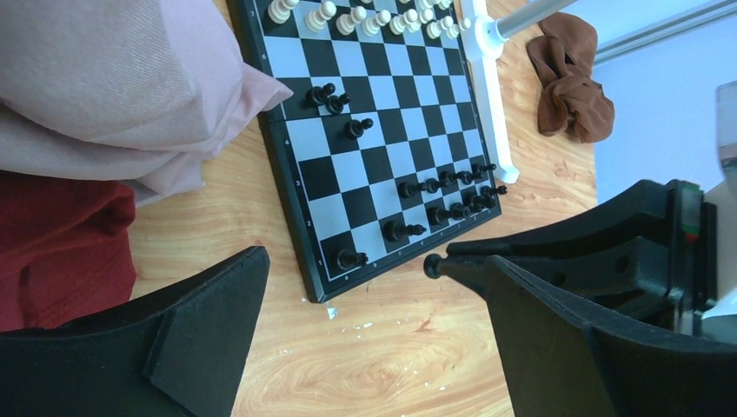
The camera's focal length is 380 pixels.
Q: Quick one: depth of pixel (184, 109)? I need it in centimeters. Tell me briefly.
A: The depth is 12 cm.
Q: Length of the straight line joining pixel (175, 90) and pixel (624, 289)? I need it in centimeters. Tell me briefly.
A: That's roughly 17 cm.
Q: What is the distance between the camera and pixel (265, 171)? I need it in centimeters. Tell me briefly.
A: 29 cm, roughly.
Q: What's the distance to pixel (175, 90) from the camera position? I need it in centimeters. Tell me briefly.
A: Looks like 11 cm.
